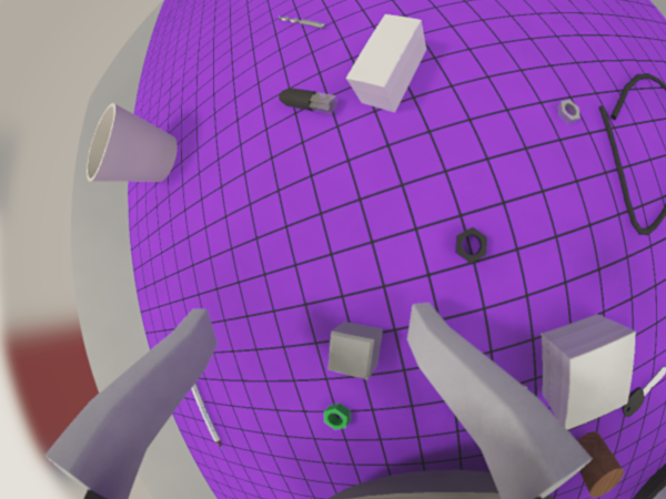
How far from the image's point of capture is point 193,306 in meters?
0.21

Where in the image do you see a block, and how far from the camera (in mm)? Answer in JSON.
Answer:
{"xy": [354, 349], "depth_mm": 128}

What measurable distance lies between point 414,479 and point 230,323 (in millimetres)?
169

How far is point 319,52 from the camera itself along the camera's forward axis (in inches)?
6.49

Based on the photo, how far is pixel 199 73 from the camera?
223 mm

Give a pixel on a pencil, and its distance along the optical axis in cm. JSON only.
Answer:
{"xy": [205, 415], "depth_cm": 20.4}

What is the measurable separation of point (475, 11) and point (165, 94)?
345mm

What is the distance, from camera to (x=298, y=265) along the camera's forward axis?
0.17 meters

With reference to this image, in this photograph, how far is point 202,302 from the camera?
20.5 centimetres

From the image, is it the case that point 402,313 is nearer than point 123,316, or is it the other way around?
point 402,313

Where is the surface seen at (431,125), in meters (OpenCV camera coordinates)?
(0.057, -0.073, 0.136)

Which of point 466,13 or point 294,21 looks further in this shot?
point 294,21

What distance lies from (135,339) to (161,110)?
211.5cm

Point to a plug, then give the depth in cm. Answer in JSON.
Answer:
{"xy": [309, 100], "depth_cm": 15.2}

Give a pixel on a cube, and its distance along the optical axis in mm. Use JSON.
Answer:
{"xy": [587, 368], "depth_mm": 68}

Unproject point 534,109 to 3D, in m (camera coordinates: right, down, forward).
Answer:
(0.120, -0.085, 0.109)

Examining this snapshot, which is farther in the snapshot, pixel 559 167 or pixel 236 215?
pixel 236 215

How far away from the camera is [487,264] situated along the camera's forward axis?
124mm

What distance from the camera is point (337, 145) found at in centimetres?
15.8

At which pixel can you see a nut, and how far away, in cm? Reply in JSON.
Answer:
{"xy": [333, 419], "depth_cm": 15.4}

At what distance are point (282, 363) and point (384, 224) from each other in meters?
0.12

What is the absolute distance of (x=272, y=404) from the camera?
17.8 centimetres
